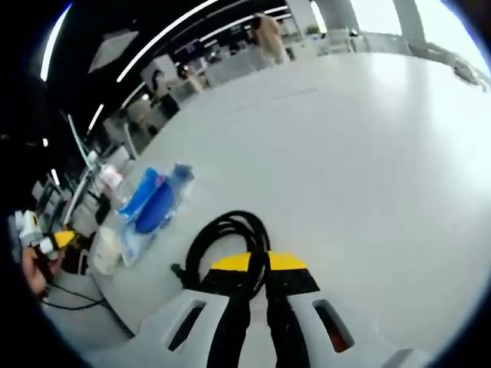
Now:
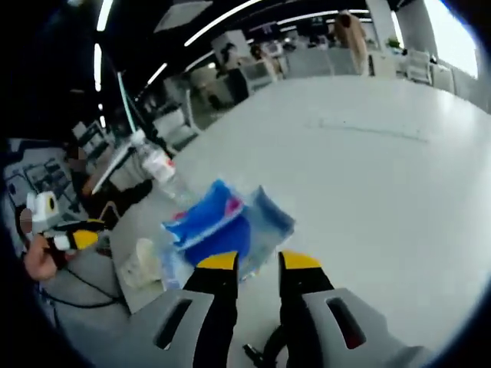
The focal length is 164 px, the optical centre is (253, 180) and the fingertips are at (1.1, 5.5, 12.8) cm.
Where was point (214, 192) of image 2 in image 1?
[146, 176]
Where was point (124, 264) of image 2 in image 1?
[94, 250]
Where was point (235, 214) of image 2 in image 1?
[160, 183]
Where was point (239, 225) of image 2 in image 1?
[164, 189]
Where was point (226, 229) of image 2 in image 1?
[156, 194]
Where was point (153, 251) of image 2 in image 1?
[114, 235]
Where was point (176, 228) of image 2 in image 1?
[126, 209]
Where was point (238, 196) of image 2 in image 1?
[163, 173]
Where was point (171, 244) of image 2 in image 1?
[124, 223]
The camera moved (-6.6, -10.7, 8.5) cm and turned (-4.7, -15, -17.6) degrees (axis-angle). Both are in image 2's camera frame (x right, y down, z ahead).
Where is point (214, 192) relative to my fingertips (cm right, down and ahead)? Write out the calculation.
Match in image 1: (146, 176)
Lens distortion: too large to triangulate
Depth by eye ≈ 24.1 cm
Right of the camera = (x − centre x) × depth ÷ focal length = (214 − 253) × 24.1 ÷ 164 = -5.7 cm
Down from the camera = (y − centre y) × depth ÷ focal length = (192 − 180) × 24.1 ÷ 164 = 1.8 cm
From the fingertips = (right, down, depth) − fingertips = (-5.7, 1.8, 24.1) − (1.1, 5.5, 12.8) = (-6.8, -3.7, 11.3) cm
Between the fingers? no
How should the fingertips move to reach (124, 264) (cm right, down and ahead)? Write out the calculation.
Match in image 1: (94, 250)
Lens distortion: too large to triangulate
Depth by eye ≈ 17.4 cm
Right of the camera ≈ -20.6 cm
Down from the camera ≈ 13.5 cm
From the fingertips = (right, down, depth) − fingertips = (-20.6, 13.5, 17.4) − (1.1, 5.5, 12.8) = (-21.7, 8.0, 4.6) cm
Between the fingers? no
